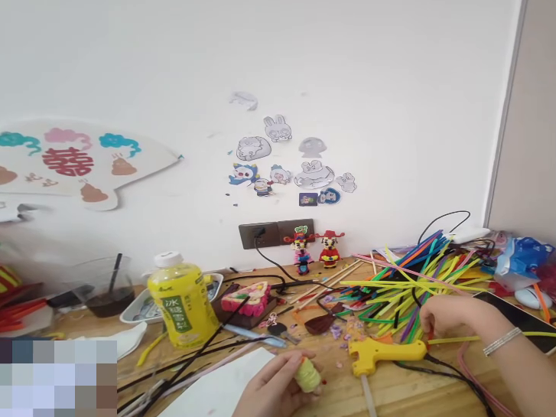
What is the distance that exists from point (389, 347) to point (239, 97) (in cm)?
63.5

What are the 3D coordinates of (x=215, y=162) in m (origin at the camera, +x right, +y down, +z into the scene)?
(-0.121, -0.133, 0.592)

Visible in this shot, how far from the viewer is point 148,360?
0.47m

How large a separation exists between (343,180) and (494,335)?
0.46 meters

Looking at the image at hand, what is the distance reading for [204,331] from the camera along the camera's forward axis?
0.47 metres

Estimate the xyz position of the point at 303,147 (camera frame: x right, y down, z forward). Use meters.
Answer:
(0.057, -0.182, 0.557)

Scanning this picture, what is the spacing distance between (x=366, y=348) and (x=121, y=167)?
61.6 cm

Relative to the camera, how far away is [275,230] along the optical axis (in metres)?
0.64

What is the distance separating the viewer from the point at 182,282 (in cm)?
43.0

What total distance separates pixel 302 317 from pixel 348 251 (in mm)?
270

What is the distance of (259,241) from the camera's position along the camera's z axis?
0.66 m

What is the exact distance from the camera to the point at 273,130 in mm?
545

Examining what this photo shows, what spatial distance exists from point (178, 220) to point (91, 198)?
0.15 m

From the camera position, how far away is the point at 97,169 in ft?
2.01

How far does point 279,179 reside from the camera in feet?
1.94

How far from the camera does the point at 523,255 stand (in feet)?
1.11

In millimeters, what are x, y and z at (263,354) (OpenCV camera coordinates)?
(-15, 280, 399)
